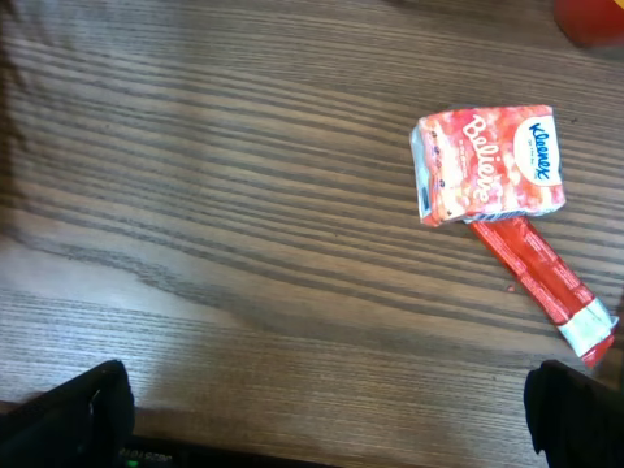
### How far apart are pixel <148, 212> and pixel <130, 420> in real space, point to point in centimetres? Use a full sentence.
Taking depth into account, pixel <148, 212> and pixel <130, 420> are 17.7cm apart.

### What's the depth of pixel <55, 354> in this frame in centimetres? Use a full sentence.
Along the camera's viewing axis, pixel <55, 354> is 27.4cm out.

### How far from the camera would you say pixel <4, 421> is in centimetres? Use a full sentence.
From the look of it, pixel <4, 421> is 6.8cm from the camera.

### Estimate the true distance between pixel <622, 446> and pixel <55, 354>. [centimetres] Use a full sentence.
The distance separating pixel <622, 446> and pixel <55, 354> is roughly 30.0cm.

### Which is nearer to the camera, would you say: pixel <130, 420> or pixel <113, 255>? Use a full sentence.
In the depth comparison of pixel <130, 420> and pixel <113, 255>, the closer one is pixel <130, 420>.

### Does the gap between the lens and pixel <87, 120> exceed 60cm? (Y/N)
N

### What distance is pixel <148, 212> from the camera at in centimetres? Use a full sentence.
The range from the camera to pixel <148, 212> is 25.8cm.

